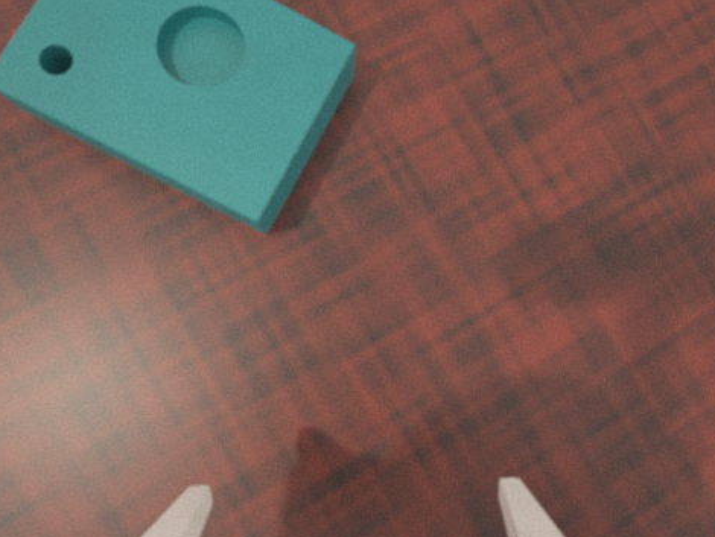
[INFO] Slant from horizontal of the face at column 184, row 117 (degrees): 0
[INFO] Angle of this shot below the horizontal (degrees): 83
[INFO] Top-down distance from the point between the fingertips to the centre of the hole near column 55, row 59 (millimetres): 138
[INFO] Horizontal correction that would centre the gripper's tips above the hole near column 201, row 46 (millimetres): 126
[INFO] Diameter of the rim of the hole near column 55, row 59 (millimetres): 9
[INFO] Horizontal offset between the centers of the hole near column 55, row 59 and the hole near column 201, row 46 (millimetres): 39
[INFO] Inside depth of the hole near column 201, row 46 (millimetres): 6
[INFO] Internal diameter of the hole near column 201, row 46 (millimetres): 25
